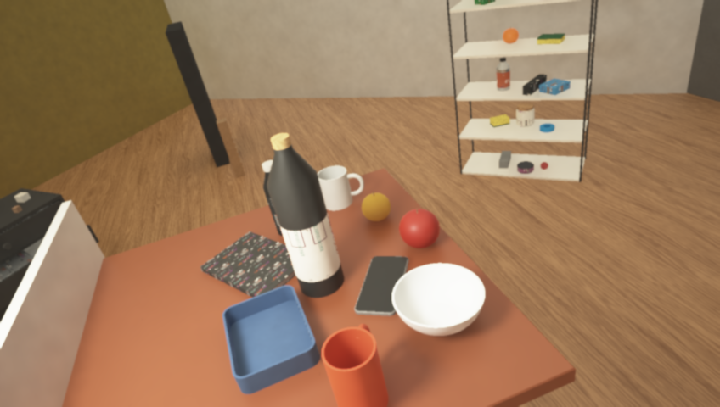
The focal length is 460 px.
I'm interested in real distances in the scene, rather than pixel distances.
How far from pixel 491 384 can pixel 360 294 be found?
0.923ft

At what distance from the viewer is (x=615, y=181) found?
225.1 cm

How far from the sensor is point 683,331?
4.833ft

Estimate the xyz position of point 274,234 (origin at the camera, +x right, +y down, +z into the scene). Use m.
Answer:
(-0.200, 0.073, 1.089)

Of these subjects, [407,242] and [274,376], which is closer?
[274,376]

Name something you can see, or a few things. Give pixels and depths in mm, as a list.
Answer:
- tray (268,339): 800 mm
- mug (361,378): 592 mm
- phone (380,286): 856 mm

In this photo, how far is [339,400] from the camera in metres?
0.629

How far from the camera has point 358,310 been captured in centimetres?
81.2

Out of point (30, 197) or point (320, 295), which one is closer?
point (320, 295)

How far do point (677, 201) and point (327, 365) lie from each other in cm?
204.0

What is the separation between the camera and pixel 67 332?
85.5 cm

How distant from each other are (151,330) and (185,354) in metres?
0.116

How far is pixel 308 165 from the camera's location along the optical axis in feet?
2.554

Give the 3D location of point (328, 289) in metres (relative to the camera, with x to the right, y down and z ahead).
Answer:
(-0.059, 0.161, 0.866)

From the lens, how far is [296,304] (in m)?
0.862

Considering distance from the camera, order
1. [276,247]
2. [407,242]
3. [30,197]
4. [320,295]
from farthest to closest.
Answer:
[30,197]
[276,247]
[407,242]
[320,295]

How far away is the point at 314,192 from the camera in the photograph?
2.549 feet

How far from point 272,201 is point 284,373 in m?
0.277
